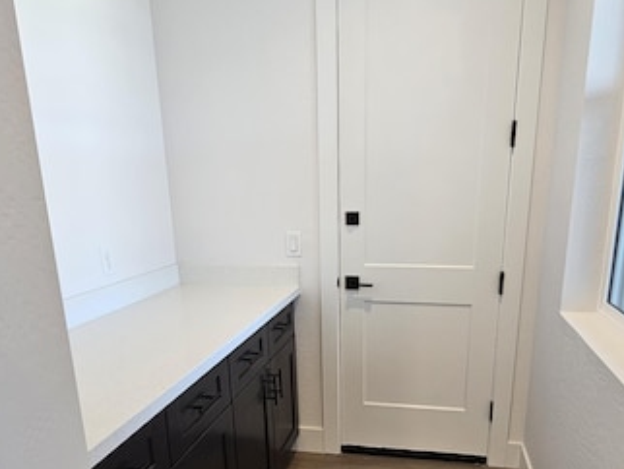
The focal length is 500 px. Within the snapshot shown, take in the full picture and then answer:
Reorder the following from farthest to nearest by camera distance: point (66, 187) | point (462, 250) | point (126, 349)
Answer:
point (462, 250)
point (66, 187)
point (126, 349)

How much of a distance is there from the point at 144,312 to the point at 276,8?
4.77 feet

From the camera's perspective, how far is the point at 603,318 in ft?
5.55

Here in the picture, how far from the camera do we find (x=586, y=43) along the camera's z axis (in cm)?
180

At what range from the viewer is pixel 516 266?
226 centimetres

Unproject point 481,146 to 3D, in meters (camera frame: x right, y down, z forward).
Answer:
(0.76, -0.37, 2.28)

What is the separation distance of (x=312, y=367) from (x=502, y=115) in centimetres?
149

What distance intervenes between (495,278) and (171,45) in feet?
6.08

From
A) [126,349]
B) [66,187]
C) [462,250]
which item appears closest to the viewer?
[126,349]

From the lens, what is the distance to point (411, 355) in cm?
244

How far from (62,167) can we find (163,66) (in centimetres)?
88

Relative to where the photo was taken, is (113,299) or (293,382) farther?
(293,382)

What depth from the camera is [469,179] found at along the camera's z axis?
7.55 ft

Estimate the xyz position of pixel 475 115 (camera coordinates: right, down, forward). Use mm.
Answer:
(731, -498, 2273)

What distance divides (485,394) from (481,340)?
0.29 meters

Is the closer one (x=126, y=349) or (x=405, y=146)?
(x=126, y=349)

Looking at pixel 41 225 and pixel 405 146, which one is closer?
pixel 41 225

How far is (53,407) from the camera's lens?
69cm

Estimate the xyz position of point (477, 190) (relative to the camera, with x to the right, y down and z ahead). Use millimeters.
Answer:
(763, -178, 2291)

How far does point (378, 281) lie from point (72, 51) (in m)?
1.53

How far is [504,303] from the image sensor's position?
7.51 ft

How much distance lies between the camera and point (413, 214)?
2.37 metres

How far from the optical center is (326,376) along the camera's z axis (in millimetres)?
2527
